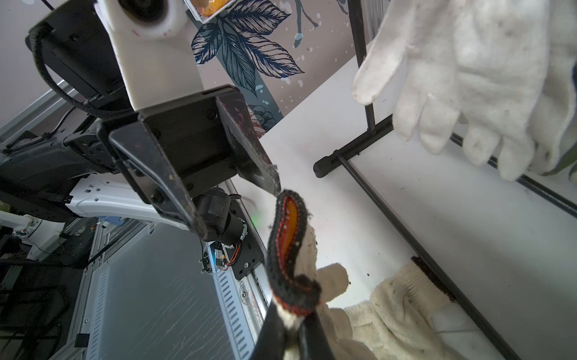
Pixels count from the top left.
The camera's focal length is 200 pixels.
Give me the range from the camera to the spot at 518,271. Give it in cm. 26.7
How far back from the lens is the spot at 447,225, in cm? 32.8
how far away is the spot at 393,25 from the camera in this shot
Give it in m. 0.175
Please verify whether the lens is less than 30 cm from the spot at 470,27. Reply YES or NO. YES
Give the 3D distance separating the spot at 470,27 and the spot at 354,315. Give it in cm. 34.6
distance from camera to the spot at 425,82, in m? 0.195
